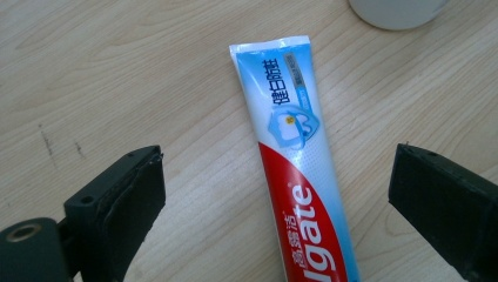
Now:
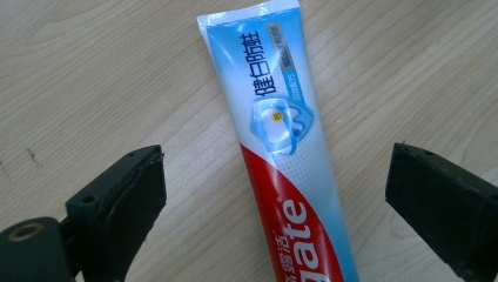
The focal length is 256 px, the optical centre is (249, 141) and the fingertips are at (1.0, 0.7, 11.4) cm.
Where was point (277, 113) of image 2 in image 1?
[290, 118]
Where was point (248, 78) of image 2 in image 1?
[267, 91]
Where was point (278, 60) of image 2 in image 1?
[292, 79]
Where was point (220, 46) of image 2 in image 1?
[246, 68]
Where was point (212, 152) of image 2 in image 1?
[232, 152]
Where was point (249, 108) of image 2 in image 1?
[267, 113]
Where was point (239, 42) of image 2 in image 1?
[261, 66]
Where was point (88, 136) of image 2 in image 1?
[128, 135]
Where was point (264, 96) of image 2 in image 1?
[280, 105]
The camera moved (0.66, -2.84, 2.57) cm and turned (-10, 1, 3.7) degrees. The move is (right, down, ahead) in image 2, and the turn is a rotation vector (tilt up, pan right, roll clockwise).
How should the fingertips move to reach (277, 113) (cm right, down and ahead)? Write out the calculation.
In image 1: (290, 118)
Lens distortion: small
Without the rotation = (290, 118) rotated by (10, -1, -3.7) degrees = (284, 69)
Shift in y = 69 - 113 = -44 px
Pixels from centre = 69 - 141 = -72 px
Depth = (focal length * move down - pixels from centre * move ahead) / shift = (256 * (-2.84) - (-72) * 2.57) / (-44) = (-727.04 - (-185.04)) / (-44) = -542 / (-44) = 12.3 cm
Right of the camera = (x - centre x) * depth / focal length = (277 - 249) * 12.3 / 256 = 1.3 cm
Down from the camera = (y - centre y) * depth / focal length = (113 - 141) * 12.3 / 256 = -1.3 cm
Offset = (right, down, depth) - fingertips = (1.3, -1.3, 12.3) - (1.0, 0.7, 11.4) = (0.3, -2.0, 0.9) cm
Would closing now pinch that exact spot? no
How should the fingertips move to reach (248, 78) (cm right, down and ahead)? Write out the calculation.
In image 1: (267, 91)
Lens distortion: small
Without the rotation = (267, 91) rotated by (10, -1, -3.7) degrees = (258, 42)
Shift in y = 42 - 78 = -36 px
Pixels from centre = 42 - 141 = -99 px
Depth = (focal length * move down - pixels from centre * move ahead) / shift = (256 * (-2.84) - (-99) * 2.57) / (-36) = (-727.04 - (-254.43)) / (-36) = -472.61 / (-36) = 13.1 cm
Right of the camera = (x - centre x) * depth / focal length = (248 - 249) * 13.1 / 256 = -0.1 cm
Down from the camera = (y - centre y) * depth / focal length = (78 - 141) * 13.1 / 256 = -3.2 cm
Offset = (right, down, depth) - fingertips = (-0.1, -3.2, 13.1) - (1.0, 0.7, 11.4) = (-1.1, -3.9, 1.7) cm
Would closing now pinch that exact spot? no
